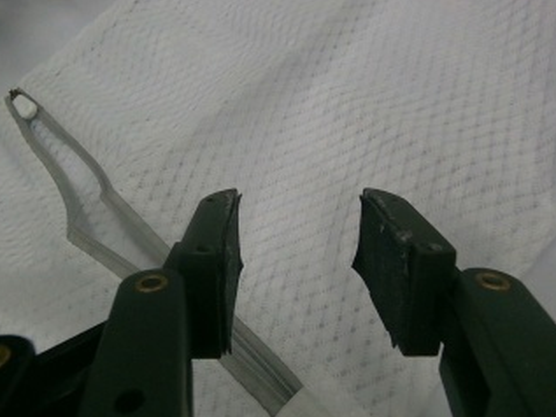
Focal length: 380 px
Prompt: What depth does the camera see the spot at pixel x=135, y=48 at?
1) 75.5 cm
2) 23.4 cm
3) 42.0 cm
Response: 2) 23.4 cm

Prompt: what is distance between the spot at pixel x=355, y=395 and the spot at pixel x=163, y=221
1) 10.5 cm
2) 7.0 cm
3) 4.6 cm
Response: 1) 10.5 cm

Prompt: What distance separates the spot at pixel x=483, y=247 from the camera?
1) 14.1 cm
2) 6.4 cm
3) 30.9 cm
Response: 1) 14.1 cm

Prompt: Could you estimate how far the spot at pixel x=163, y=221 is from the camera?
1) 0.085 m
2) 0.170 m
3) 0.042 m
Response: 2) 0.170 m

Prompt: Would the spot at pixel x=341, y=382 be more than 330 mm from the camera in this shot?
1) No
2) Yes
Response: 1) No

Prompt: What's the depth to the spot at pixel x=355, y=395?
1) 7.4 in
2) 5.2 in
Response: 2) 5.2 in

